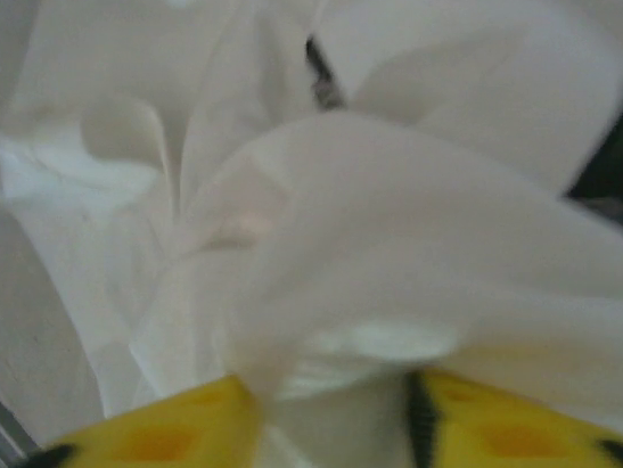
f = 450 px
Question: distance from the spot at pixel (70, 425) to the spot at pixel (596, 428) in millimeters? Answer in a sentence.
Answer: As the crow flies, the spot at pixel (70, 425) to the spot at pixel (596, 428) is 262 millimetres.

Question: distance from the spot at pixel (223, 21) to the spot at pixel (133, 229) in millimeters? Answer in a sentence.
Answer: As the crow flies, the spot at pixel (223, 21) to the spot at pixel (133, 229) is 104 millimetres.

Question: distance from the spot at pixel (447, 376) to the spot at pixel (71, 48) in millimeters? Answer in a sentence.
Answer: As the crow flies, the spot at pixel (447, 376) to the spot at pixel (71, 48) is 237 millimetres.

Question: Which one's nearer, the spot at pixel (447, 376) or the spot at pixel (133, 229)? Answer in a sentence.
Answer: Between the spot at pixel (447, 376) and the spot at pixel (133, 229), the lens is nearest to the spot at pixel (447, 376).

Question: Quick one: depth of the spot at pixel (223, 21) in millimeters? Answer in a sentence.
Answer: The spot at pixel (223, 21) is at a depth of 188 millimetres.

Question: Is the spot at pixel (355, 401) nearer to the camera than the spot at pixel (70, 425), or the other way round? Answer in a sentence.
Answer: Between the spot at pixel (355, 401) and the spot at pixel (70, 425), the nearer to the camera turns out to be the spot at pixel (355, 401).

